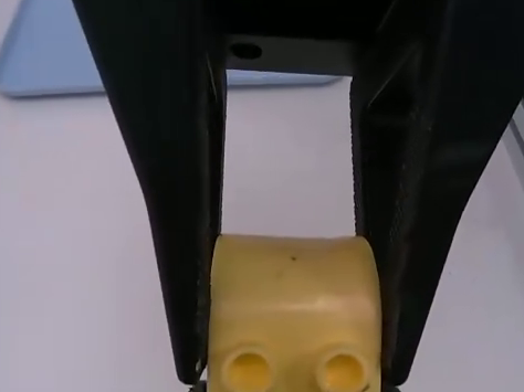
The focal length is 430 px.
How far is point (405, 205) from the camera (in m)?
0.070
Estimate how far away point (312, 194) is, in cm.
38.0
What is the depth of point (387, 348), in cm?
7.9
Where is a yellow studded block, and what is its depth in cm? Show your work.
Pixel: (294, 348)
Edge pixels: (208, 364), (379, 366)
Apparent span = √((379 - 208)² + (366 - 364)²) = 171 px
Actual span ≈ 3.0 cm
Distance from the camera = focal length · actual span / apparent span = 430 · 3.0 / 171 = 7.5 cm
